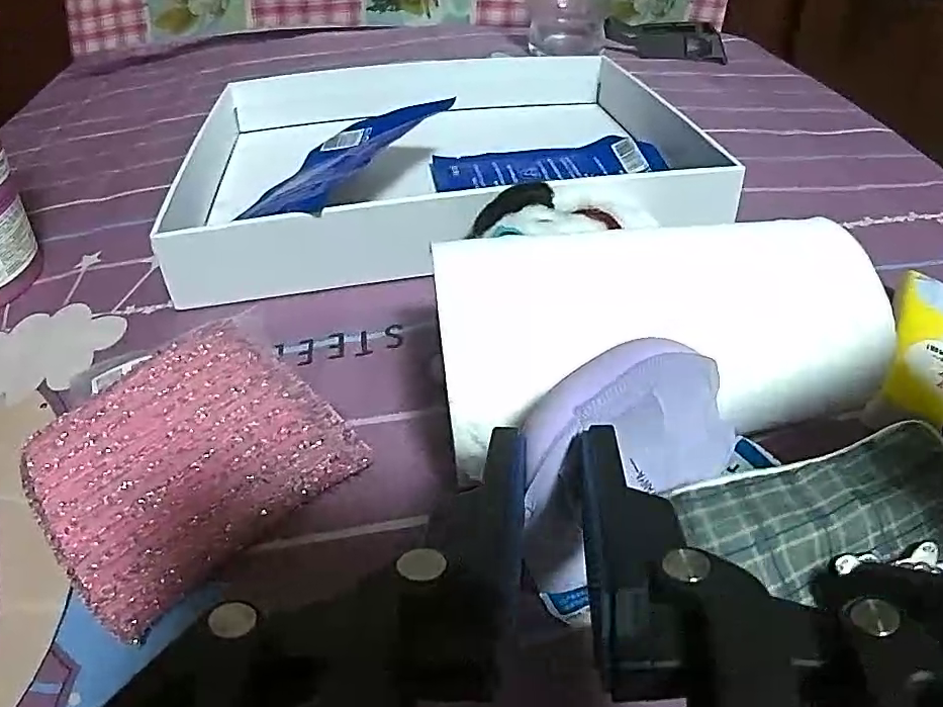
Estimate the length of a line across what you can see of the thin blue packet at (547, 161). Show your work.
Real size ≈ 13.0 cm
Endpoints: (432, 173), (659, 151)
Size in the image = sqrt((659 - 432)^2 + (173 - 151)^2) = 228 px
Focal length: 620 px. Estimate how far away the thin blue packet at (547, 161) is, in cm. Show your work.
Depth = focal length * real size / size in the image = 620 * 13.0 / 228 = 35.4 cm
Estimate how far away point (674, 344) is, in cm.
14.3
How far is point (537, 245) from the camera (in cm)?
17.9
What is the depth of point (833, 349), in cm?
17.4
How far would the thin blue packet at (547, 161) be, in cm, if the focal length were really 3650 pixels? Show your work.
Depth = focal length * real size / size in the image = 3650 * 13.0 / 228 = 208.1 cm
